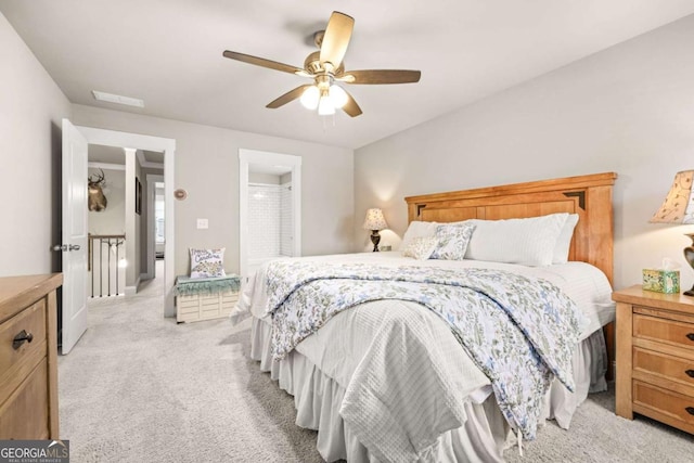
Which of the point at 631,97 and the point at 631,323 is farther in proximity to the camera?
the point at 631,97

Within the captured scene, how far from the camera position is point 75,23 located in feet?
6.72

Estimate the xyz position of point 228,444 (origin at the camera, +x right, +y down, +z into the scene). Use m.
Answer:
(-0.59, 1.06, 1.57)

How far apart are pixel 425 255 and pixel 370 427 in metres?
1.90

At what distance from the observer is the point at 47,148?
8.93ft

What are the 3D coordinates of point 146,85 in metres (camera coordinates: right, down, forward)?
(-1.83, -1.34, 2.89)

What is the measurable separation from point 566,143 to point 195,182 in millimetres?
3930

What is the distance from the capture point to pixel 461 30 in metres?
2.12

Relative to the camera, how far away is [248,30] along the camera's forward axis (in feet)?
6.95

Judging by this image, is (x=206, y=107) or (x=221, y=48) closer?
(x=221, y=48)

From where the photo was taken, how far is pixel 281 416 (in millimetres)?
1800

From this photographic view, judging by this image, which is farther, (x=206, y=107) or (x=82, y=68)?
(x=206, y=107)

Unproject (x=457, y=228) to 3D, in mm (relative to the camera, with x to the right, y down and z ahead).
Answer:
(1006, -30, 2893)

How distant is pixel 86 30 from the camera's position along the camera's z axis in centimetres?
212

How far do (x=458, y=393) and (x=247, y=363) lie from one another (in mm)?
1906

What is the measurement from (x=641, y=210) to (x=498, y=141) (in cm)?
129

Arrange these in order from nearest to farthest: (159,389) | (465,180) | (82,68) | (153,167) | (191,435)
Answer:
(191,435)
(159,389)
(82,68)
(465,180)
(153,167)

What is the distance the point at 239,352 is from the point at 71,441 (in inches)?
48.4

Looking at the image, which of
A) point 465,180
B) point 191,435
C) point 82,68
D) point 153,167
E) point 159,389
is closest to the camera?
point 191,435

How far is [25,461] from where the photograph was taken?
79 centimetres

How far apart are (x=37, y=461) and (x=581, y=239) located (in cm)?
309

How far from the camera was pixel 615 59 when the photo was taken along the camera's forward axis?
7.52 ft

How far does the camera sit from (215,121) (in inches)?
152
